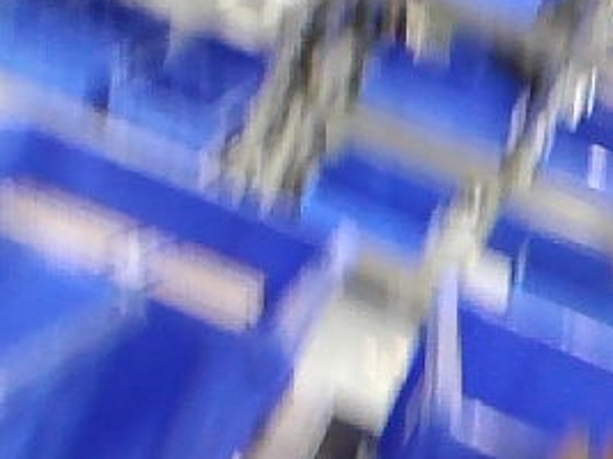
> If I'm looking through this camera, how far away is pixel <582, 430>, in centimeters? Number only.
96.2
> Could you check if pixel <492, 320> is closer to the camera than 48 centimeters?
No
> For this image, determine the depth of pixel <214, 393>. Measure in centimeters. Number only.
58.8
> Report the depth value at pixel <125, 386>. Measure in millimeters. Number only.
583
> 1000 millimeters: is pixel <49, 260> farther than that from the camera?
No
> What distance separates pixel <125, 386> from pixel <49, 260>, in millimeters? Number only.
77
